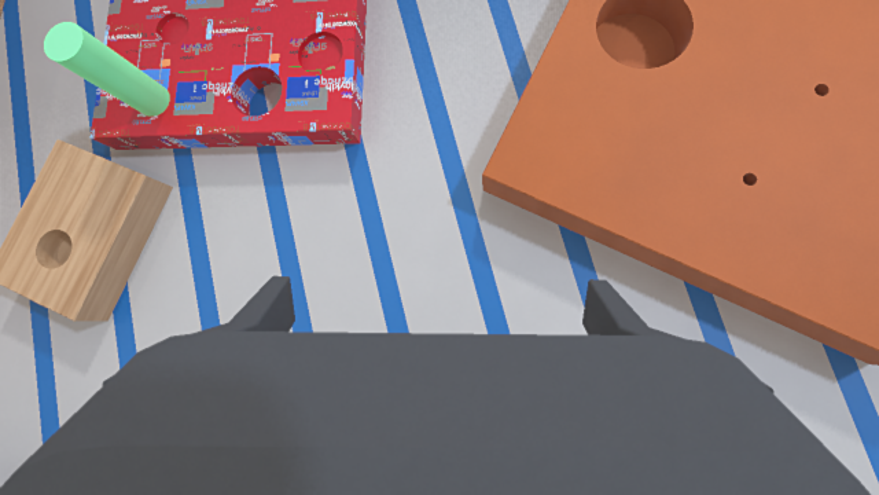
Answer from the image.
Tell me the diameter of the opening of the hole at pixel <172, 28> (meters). 0.019 metres
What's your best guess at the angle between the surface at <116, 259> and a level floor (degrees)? 90°
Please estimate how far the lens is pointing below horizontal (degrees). 79°
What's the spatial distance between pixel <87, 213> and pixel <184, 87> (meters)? 0.082 metres
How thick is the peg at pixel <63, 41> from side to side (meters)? 0.018 metres
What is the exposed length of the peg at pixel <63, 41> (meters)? 0.053 metres
